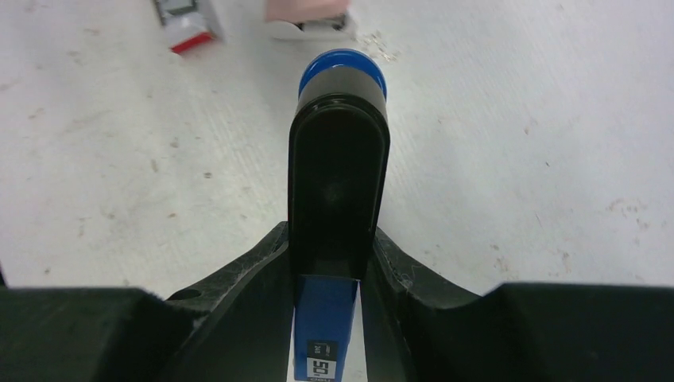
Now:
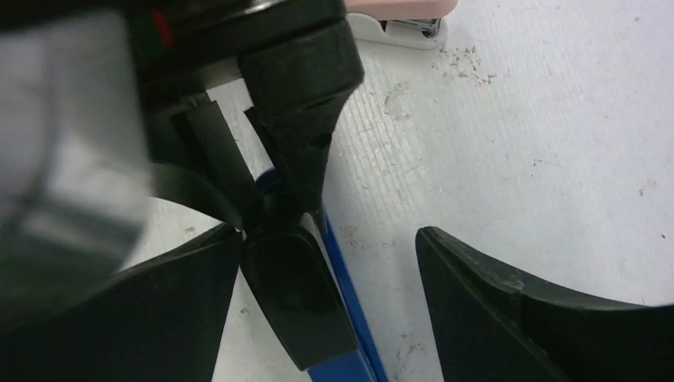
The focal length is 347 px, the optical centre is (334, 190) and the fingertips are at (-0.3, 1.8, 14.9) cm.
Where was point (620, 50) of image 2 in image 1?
[497, 18]
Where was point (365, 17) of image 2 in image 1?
[284, 23]
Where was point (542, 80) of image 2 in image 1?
[437, 52]
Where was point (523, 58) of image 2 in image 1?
[419, 36]
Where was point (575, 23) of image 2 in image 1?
[457, 2]
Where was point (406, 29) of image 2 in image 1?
[320, 27]
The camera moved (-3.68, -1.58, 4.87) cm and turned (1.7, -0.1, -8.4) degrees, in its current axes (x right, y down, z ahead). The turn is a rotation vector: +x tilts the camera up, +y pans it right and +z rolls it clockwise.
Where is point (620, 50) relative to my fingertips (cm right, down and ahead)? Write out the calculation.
In image 1: (497, 18)
Lens distortion: small
Without the rotation = (497, 18) rotated by (-1.7, 0.1, 8.4) degrees = (518, 56)
Parallax in x = 518 − 620 = -102 px
Pixels from centre = 518 − 334 = 184 px
Depth = (focal length × move right − pixels from centre × move ahead) ÷ parallax = (347 × (-3.68) − 184 × 4.87) ÷ (-102) = (-1276.96 − 896.08) ÷ (-102) = -2173.04 ÷ (-102) = 21.3 cm
Right of the camera ≈ 17.9 cm
Down from the camera ≈ -8.8 cm
From the fingertips = (right, down, depth) − fingertips = (17.9, -8.8, 21.3) − (-0.3, 1.8, 14.9) = (18.2, -10.6, 6.4) cm
Would the fingertips close on that exact spot? no
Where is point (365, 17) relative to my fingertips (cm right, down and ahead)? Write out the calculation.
In image 1: (284, 23)
Lens distortion: small
Without the rotation = (284, 23) rotated by (-1.7, 0.1, 8.4) degrees = (309, 30)
Parallax in x = 309 − 365 = -56 px
Pixels from centre = 309 − 334 = -25 px
Depth = (focal length × move right − pixels from centre × move ahead) ÷ parallax = (347 × (-3.68) − (-25) × 4.87) ÷ (-56) = (-1276.96 − (-121.75)) ÷ (-56) = -1155.21 ÷ (-56) = 20.6 cm
Right of the camera = (x − centre x) × depth ÷ focal length = (365 − 334) × 20.6 ÷ 347 = 1.8 cm
Down from the camera = (y − centre y) × depth ÷ focal length = (17 − 190) × 20.6 ÷ 347 = -10.3 cm
From the fingertips = (right, down, depth) − fingertips = (1.8, -10.3, 20.6) − (-0.3, 1.8, 14.9) = (2.1, -12.1, 5.7) cm
Would the fingertips close on that exact spot? no
